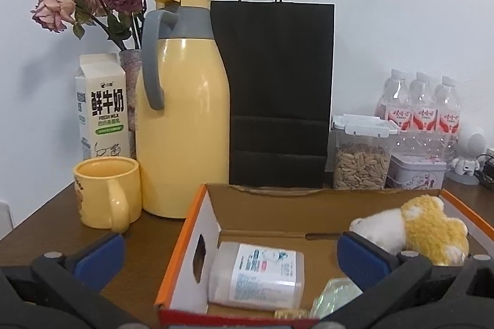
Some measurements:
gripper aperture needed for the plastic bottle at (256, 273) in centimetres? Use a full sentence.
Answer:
The estimated width of the plastic bottle at (256, 273) is 8.2 cm.
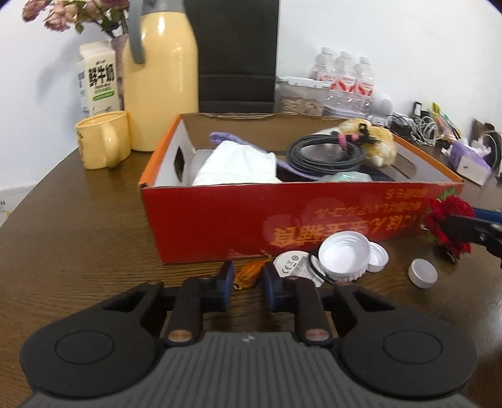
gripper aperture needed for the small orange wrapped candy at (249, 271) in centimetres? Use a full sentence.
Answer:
The estimated width of the small orange wrapped candy at (249, 271) is 1.4 cm.
